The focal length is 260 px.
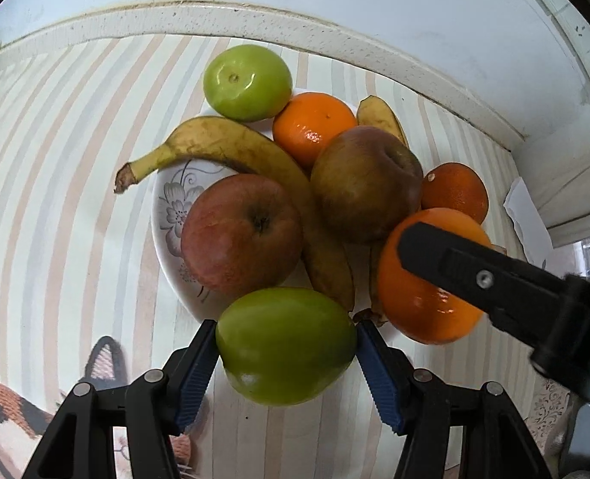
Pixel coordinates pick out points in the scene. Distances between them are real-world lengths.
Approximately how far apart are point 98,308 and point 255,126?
0.160m

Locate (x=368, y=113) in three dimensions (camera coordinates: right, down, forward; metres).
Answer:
(0.056, -0.096, 0.179)

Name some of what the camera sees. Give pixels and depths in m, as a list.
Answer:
- brown apple [366, 189]: 0.114 m
- white plate [169, 217]: 0.143 m
- red apple [242, 232]: 0.108 m
- green fruit [284, 345]: 0.088 m

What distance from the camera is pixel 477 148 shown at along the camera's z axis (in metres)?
0.305

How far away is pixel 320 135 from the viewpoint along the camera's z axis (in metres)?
0.155

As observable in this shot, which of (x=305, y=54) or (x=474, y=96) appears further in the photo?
(x=474, y=96)

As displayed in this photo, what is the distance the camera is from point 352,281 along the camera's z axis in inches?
5.88

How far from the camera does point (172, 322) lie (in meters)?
0.149

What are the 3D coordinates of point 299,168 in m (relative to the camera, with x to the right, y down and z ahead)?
(0.003, -0.045, 0.161)

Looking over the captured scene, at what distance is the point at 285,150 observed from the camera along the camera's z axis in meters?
0.165

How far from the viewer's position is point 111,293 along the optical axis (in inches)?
5.55

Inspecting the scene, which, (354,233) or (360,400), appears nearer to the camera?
(354,233)

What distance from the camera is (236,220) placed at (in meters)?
0.108

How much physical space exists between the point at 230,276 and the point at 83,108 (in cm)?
22.8

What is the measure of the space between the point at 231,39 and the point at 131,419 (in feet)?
1.090

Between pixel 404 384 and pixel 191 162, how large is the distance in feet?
0.555

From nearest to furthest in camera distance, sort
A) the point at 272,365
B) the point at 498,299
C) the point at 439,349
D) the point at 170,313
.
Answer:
the point at 498,299 < the point at 272,365 < the point at 170,313 < the point at 439,349

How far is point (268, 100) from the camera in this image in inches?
5.34
